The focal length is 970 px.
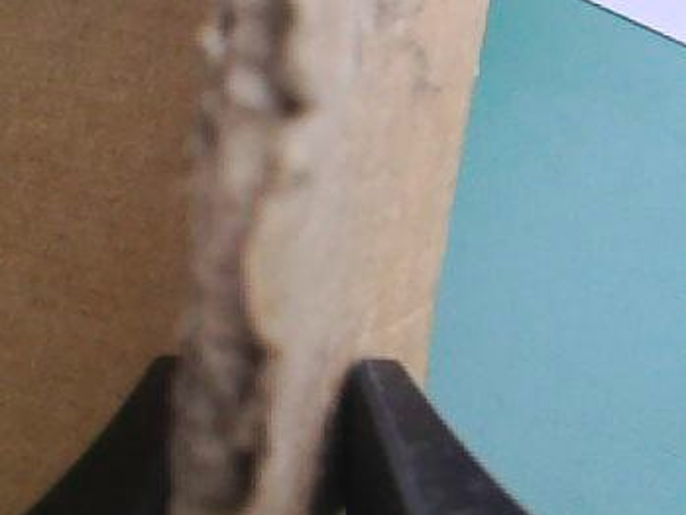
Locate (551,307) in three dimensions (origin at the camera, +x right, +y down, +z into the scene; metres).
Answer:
(0.092, 0.022, 0.446)

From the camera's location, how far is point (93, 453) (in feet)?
0.31

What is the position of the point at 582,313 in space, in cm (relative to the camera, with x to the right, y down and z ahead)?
(10.6, 2.4, 44.6)

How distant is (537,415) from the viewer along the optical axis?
0.43m

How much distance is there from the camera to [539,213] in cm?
46.5

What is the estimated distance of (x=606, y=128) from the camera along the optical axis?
48.4cm

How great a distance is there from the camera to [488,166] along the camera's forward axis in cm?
47.4

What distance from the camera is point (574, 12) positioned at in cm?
51.1

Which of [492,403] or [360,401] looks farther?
[492,403]

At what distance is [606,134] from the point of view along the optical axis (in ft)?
1.58

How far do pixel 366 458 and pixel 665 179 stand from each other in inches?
15.83

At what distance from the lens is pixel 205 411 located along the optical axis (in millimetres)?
93

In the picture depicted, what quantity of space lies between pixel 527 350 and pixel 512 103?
0.419 ft

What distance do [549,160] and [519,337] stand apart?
0.302ft

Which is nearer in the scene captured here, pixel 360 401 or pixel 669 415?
pixel 360 401

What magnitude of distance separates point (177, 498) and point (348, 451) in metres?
0.03

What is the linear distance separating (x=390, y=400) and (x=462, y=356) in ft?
1.09

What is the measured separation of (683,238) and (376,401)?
0.39 metres

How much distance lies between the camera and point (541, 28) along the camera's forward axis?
507 mm

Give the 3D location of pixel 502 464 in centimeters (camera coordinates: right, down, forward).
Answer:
(6.5, 8.5, 41.8)
